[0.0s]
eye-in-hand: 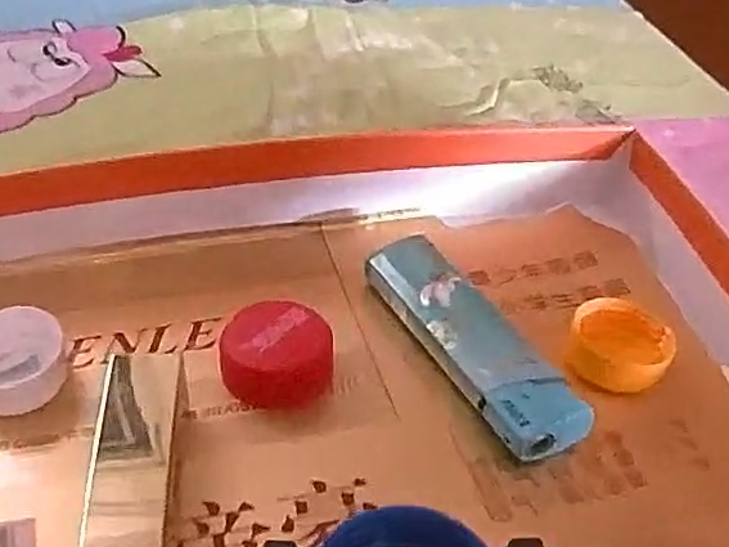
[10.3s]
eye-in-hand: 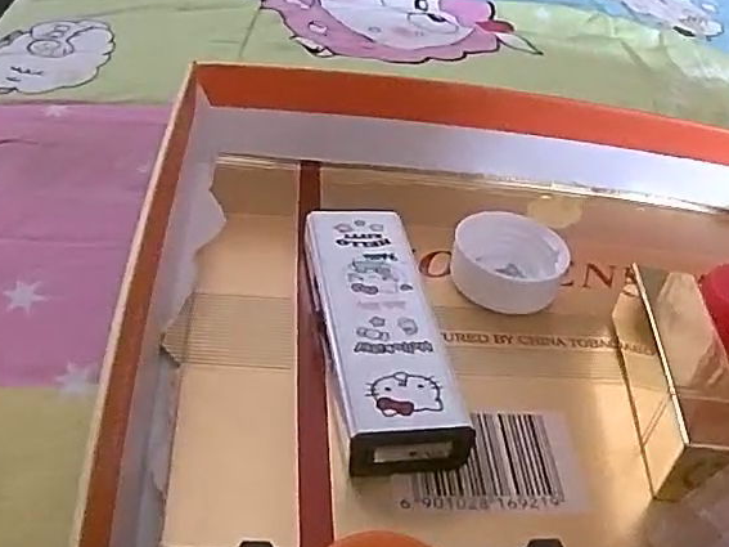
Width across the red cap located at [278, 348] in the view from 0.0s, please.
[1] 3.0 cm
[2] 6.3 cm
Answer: 1
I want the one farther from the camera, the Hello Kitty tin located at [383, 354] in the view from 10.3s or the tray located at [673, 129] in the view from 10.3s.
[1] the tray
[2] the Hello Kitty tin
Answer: 1
